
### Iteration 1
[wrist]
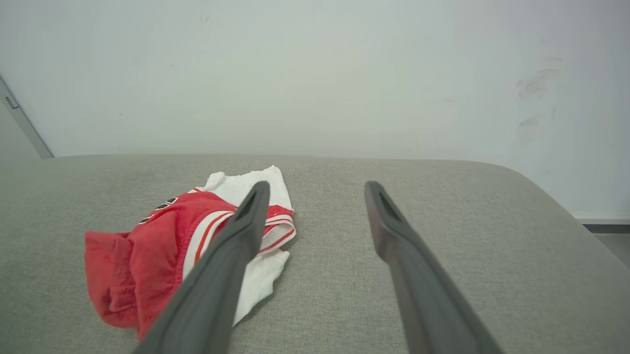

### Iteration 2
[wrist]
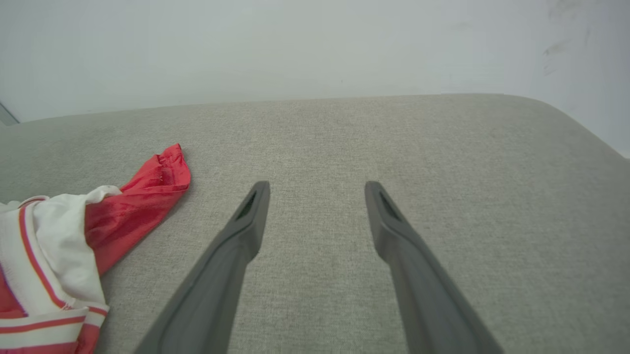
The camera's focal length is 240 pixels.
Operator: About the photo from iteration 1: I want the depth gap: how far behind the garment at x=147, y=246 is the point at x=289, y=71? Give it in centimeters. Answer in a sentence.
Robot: From the camera, the point at x=289, y=71 is more distant than the garment at x=147, y=246 by 36.6 cm.
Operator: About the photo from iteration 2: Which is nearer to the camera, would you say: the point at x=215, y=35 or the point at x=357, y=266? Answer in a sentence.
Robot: Comparing the point at x=215, y=35 with the point at x=357, y=266, the nearer to the camera is the point at x=357, y=266.
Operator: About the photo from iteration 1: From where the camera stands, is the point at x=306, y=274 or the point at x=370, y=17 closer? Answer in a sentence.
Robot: Of the two, the point at x=306, y=274 and the point at x=370, y=17, the one nearest the camera is the point at x=306, y=274.
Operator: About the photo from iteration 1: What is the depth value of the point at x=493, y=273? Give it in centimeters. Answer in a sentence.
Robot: The depth at the point at x=493, y=273 is 25.1 cm.
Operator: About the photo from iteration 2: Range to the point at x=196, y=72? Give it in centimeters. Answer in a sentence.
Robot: From the lens, the point at x=196, y=72 is about 53.5 cm away.
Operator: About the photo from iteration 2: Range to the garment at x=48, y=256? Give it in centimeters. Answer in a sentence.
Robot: The garment at x=48, y=256 has a depth from the camera of 16.1 cm.
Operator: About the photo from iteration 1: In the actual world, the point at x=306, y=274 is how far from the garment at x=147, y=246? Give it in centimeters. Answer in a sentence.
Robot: From the point at x=306, y=274 to the garment at x=147, y=246 it is 14.8 cm.
